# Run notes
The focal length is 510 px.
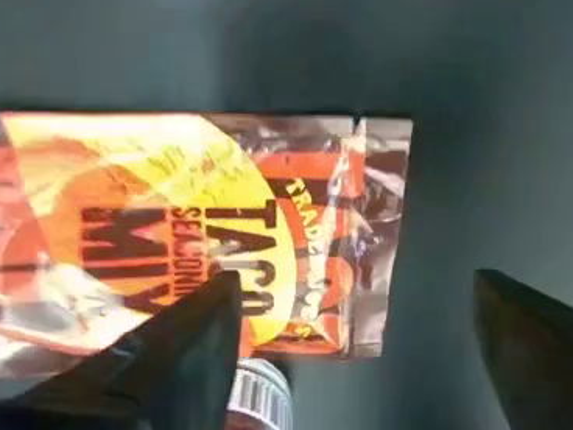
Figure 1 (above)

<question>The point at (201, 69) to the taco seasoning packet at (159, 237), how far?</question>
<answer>48 mm</answer>
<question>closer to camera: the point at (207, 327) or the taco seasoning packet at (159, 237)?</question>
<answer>the point at (207, 327)</answer>
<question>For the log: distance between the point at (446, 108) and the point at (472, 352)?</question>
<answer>82 mm</answer>
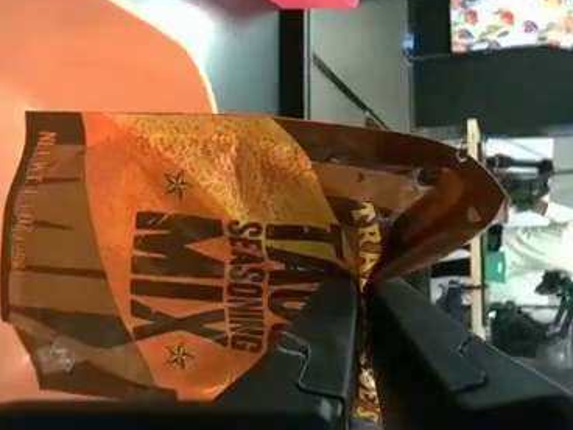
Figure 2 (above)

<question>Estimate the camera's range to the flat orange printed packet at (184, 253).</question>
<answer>114 mm</answer>
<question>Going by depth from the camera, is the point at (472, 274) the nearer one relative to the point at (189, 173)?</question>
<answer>no</answer>
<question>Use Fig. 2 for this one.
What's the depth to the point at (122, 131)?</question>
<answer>119 mm</answer>
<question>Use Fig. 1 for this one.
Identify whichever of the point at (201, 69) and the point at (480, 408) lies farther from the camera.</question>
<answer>the point at (480, 408)</answer>
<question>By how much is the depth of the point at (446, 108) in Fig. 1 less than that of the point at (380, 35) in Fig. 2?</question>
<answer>3856 mm</answer>
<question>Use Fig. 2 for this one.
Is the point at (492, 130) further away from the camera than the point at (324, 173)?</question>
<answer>yes</answer>
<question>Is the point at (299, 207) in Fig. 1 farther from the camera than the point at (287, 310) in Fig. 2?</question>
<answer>yes</answer>
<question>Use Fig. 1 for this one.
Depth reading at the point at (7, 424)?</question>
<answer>37 mm</answer>
